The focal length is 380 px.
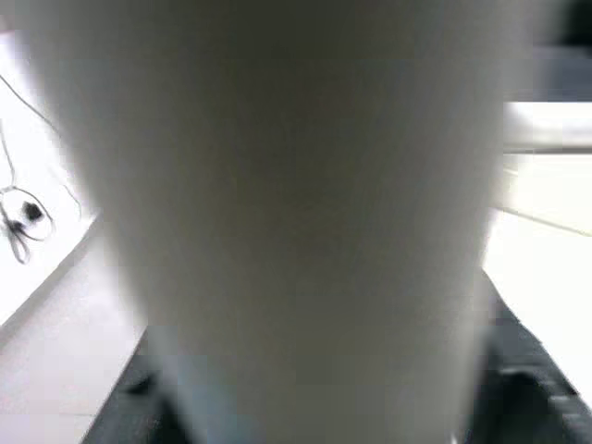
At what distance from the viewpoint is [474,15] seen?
0.137 feet

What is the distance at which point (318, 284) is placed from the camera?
5.0cm

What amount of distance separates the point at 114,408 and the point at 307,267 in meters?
0.036

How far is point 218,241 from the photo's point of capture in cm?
4.8

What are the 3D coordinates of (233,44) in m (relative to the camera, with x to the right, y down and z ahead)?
(-0.007, -0.020, 0.042)

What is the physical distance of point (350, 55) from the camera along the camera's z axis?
0.042m

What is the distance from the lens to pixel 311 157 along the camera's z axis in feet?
0.148

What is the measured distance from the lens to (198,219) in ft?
0.156

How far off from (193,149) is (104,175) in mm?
13

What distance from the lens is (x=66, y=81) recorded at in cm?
4.5

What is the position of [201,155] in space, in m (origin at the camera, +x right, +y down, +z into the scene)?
(-0.012, -0.008, 0.045)

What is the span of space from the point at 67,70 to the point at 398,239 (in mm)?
47

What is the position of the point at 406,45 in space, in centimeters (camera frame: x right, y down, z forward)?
(1.2, -2.0, 4.2)

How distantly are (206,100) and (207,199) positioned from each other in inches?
0.47

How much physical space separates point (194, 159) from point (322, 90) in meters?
0.017

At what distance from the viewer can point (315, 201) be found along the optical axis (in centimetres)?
4.7

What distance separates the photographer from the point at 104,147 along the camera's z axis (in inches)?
1.82
